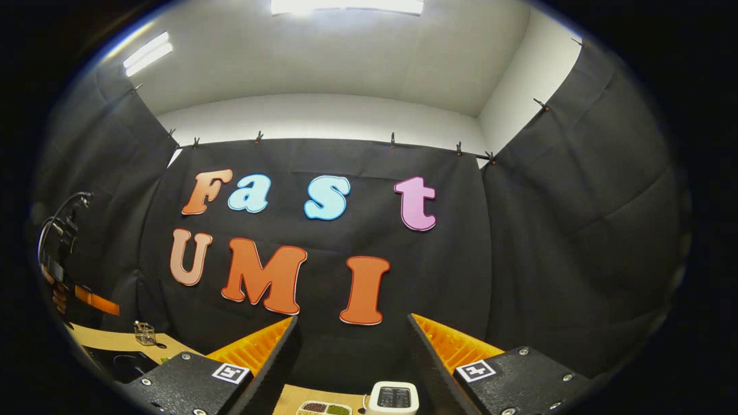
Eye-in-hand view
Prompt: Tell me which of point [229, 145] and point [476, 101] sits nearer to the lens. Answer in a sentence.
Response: Pretty sure it's point [229, 145].

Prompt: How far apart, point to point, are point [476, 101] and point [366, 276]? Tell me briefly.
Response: 2600 mm or so.

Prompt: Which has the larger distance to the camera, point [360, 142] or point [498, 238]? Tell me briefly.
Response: Farther: point [360, 142]

